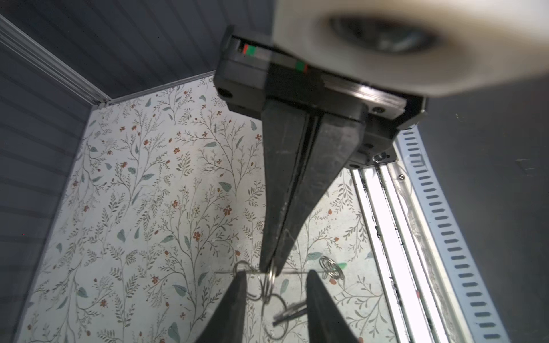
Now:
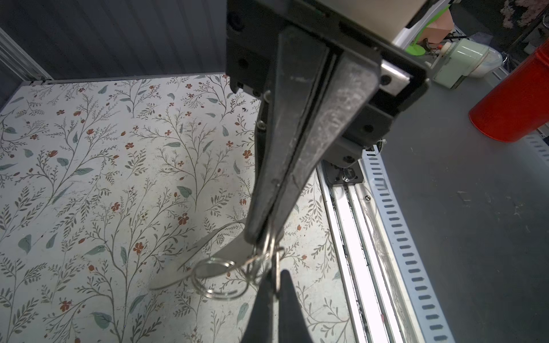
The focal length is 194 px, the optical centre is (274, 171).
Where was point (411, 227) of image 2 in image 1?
[452, 203]
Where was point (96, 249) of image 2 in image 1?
[167, 238]
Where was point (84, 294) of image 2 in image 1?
[165, 272]
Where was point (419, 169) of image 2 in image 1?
[465, 138]
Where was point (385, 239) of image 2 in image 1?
[421, 218]
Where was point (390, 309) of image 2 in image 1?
[426, 286]
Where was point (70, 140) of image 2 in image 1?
[133, 151]
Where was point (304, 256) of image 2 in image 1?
[337, 238]
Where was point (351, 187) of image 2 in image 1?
[383, 167]
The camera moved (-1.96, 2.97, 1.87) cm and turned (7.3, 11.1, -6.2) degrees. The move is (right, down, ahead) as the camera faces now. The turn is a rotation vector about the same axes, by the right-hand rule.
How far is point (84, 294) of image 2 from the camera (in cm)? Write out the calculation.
In image 1: (165, 272)
Lens distortion: small, but non-square pixels can throw off triangulation
Estimated depth: about 27.9 cm
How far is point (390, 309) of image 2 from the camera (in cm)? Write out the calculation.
In image 1: (426, 286)
Lens distortion: small, but non-square pixels can throw off triangulation
Estimated depth: about 27.4 cm
